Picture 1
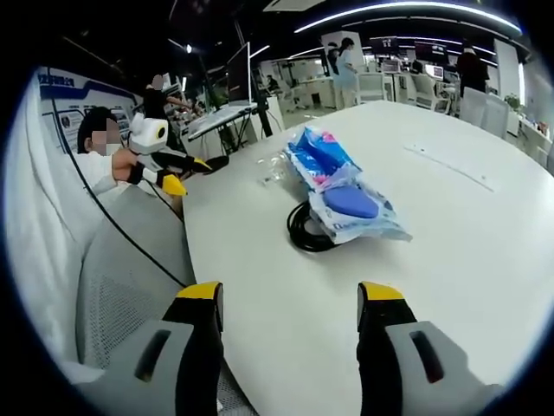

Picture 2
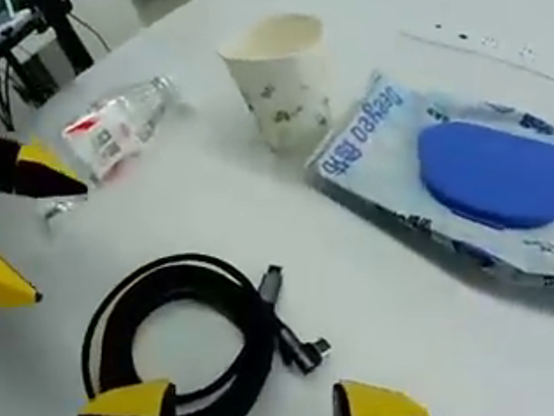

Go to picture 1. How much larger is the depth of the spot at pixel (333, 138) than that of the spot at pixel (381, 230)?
About 0.176 m.
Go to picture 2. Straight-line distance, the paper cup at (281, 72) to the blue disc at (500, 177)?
About 0.138 m.
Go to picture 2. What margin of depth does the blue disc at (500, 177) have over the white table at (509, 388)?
About 0.051 m.
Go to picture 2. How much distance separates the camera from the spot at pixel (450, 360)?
About 0.147 m.
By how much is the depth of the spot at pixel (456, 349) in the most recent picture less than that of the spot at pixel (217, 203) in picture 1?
0.263 m.
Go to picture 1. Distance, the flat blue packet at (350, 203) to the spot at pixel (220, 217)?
About 0.261 m.
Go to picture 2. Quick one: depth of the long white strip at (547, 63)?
About 0.262 m.
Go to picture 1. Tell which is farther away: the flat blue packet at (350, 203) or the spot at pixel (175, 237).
The spot at pixel (175, 237).
